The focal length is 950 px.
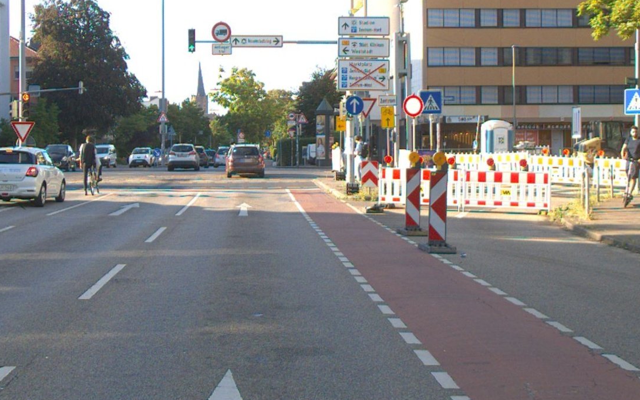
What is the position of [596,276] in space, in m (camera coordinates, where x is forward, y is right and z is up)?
(12.22, 3.45, -0.91)

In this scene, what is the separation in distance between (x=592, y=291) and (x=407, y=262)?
2.89 m

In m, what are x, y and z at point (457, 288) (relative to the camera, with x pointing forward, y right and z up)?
(10.78, 1.53, -0.94)

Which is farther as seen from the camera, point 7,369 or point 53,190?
point 53,190

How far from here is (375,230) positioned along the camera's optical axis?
60.7 ft

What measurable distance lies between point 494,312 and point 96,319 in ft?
12.4

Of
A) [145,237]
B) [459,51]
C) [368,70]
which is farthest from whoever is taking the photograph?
[459,51]

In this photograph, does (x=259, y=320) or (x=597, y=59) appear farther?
(x=597, y=59)

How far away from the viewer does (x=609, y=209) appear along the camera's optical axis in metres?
23.4

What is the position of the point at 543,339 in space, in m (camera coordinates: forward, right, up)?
(8.13, 1.86, -1.10)

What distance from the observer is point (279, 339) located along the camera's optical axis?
7.89m

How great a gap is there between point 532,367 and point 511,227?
524 inches

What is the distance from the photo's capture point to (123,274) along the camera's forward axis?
454 inches

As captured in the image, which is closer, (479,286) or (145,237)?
(479,286)

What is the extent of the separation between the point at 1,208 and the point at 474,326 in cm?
1779

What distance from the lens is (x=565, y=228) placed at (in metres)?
20.1

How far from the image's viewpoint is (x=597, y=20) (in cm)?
2590

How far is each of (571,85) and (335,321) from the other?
226 ft

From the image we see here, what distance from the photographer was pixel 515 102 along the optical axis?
73817mm

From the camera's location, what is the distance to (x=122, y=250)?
1427 centimetres

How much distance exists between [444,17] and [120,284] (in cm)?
6469

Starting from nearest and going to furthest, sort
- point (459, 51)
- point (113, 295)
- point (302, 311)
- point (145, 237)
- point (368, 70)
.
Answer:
1. point (302, 311)
2. point (113, 295)
3. point (145, 237)
4. point (368, 70)
5. point (459, 51)

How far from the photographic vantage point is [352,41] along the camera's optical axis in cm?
3516
